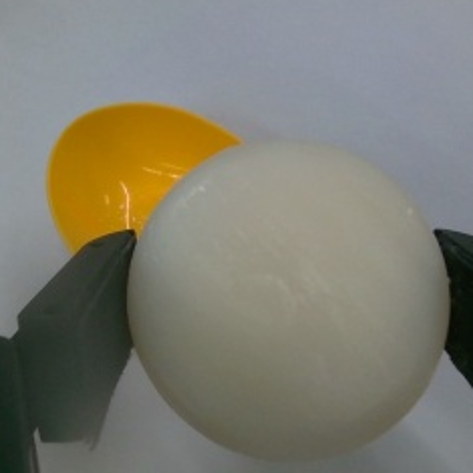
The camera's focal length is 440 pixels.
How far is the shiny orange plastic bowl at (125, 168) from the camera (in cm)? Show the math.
True span ≈ 6.8 cm
Opposite edges: (54, 222), (180, 109)
Apparent span = √((180 − 54)² + (222 − 109)²) = 169 px
Distance = focal length × true span ÷ apparent span = 440 × 6.8 ÷ 169 = 17.7 cm
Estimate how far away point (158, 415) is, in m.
0.187
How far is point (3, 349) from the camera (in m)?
0.064
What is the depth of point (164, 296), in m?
0.079
